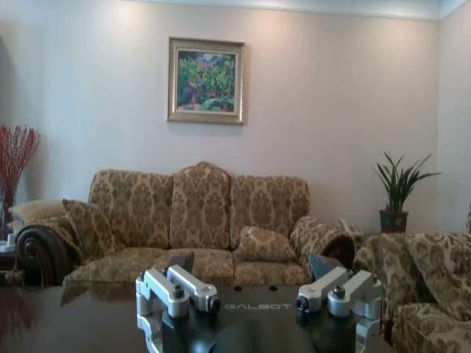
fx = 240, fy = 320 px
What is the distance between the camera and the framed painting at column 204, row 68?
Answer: Roughly 248.0 cm.
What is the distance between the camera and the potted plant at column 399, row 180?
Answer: Roughly 235.1 cm.
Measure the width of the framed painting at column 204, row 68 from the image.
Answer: I'd say 76.6 cm.
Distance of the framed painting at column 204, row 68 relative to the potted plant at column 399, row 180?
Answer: My estimate is 213.9 cm.
